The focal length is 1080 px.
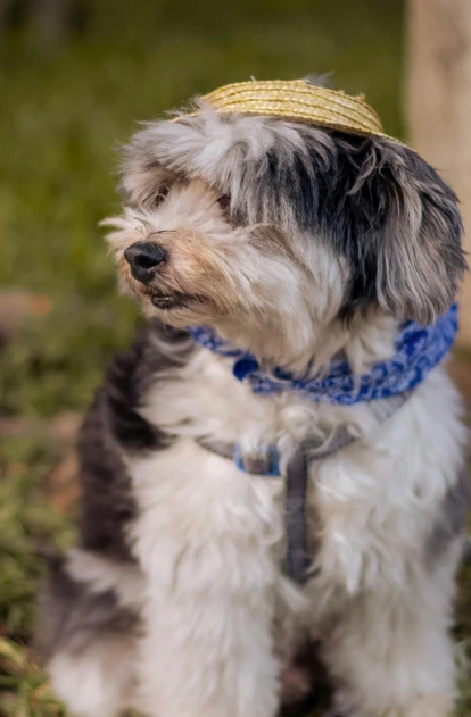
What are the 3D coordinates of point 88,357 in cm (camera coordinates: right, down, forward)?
(-60, 0, 440)

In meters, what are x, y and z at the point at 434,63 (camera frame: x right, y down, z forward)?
(0.76, -1.14, 4.20)

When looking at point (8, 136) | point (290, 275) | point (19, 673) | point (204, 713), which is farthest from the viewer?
point (8, 136)

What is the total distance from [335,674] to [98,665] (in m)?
0.61

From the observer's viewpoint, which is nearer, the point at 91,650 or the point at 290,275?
the point at 290,275

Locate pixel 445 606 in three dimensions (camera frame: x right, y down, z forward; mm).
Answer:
(510, 602, 2611)

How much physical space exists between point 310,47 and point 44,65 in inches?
96.8

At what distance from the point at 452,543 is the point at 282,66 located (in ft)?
22.0

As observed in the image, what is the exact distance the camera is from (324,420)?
232cm

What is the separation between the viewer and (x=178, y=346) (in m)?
2.45

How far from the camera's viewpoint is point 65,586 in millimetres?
2797

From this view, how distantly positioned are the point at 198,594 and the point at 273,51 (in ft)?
25.2

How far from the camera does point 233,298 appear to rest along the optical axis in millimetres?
2057

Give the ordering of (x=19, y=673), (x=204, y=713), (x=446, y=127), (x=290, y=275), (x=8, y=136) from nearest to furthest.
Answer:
(x=290, y=275), (x=204, y=713), (x=19, y=673), (x=446, y=127), (x=8, y=136)

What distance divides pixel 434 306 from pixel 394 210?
0.20 meters

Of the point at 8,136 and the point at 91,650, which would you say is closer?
the point at 91,650

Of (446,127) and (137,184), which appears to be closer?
(137,184)

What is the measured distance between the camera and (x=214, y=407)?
7.65ft

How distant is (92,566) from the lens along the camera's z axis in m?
2.70

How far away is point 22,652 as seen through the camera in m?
2.98

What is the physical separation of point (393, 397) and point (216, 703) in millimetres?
818

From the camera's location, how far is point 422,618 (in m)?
2.58

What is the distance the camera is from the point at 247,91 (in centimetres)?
215
